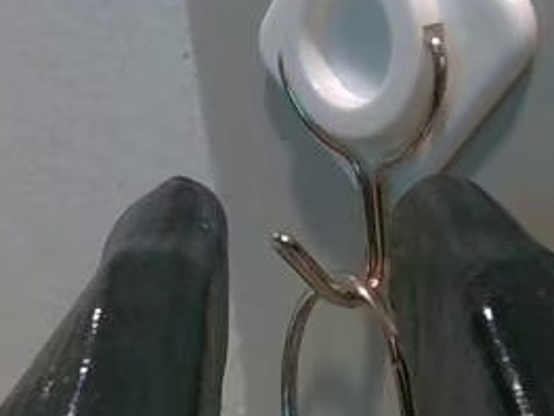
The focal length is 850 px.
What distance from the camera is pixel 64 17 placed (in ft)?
0.708

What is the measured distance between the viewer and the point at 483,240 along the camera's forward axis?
0.290 ft

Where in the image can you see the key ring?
(349,406)

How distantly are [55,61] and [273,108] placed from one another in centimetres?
9.7

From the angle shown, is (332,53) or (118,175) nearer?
(332,53)

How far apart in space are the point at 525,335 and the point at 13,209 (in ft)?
0.720

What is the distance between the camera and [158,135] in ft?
0.613

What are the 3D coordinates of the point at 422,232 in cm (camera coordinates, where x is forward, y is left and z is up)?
(9.8, -1.6, -0.3)

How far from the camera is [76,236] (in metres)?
0.231

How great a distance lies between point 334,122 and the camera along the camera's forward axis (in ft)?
0.429

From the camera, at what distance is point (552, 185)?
10.7cm

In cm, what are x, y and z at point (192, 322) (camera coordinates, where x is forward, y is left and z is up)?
(7.2, 0.7, -0.9)

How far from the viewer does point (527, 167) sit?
110 mm

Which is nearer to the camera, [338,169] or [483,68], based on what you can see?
[483,68]

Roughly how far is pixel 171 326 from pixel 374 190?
0.065 meters

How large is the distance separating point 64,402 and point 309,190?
0.084m

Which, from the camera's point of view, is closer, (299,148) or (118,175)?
(299,148)

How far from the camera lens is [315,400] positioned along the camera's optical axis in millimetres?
151
